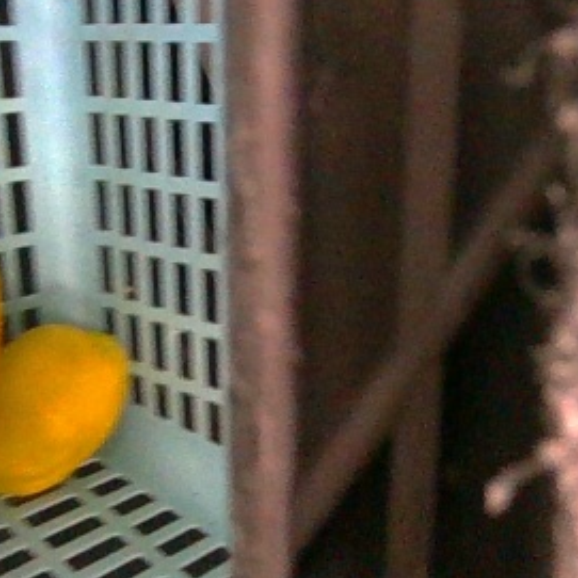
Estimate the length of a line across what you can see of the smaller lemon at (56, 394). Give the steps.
Physical span ~ 7.0 cm
Edges: (8, 493), (87, 332)
Apparent span = sqrt((87 - 8)**2 + (493 - 332)**2) = 179 px
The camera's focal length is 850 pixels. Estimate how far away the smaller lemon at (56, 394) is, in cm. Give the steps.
Distance from the camera = focal length * physical span / apparent span = 850 * 7.0 / 179 = 33.2 cm
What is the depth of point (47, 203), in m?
0.348
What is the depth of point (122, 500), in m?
0.341
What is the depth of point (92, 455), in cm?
35.9
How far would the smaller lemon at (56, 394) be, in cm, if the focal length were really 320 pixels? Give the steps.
Distance from the camera = focal length * physical span / apparent span = 320 * 7.0 / 179 = 12.5 cm
